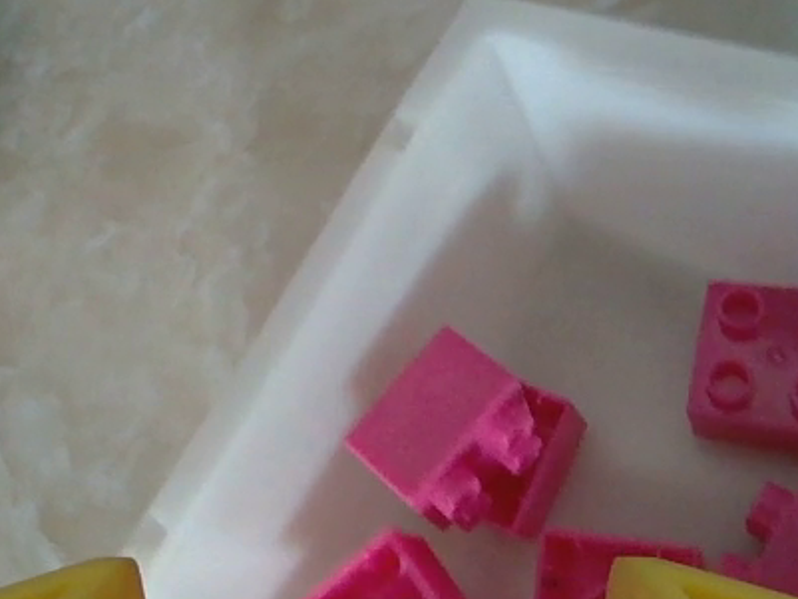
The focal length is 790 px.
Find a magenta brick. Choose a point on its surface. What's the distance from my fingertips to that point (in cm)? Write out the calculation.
Where the fingertips would meet: pixel (375, 598), depth ~ 9.3 cm
Magenta brick: pixel (779, 369), depth ~ 16.0 cm
Ahead = object depth - fingertip depth = 16.0 - 9.3 = 6.7 cm
Right of the fingertips ~ 8.3 cm
Down from the fingertips ~ -2.2 cm
Straight-line distance = sqrt(ahead**2 + right**2 + down**2) = sqrt(6.7**2 + 8.3**2 + (-2.2)**2) = 10.9 cm
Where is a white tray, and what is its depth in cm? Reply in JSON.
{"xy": [572, 170], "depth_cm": 18.4}
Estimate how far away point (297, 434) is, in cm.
15.3
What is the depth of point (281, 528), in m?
0.161
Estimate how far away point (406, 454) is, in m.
0.150
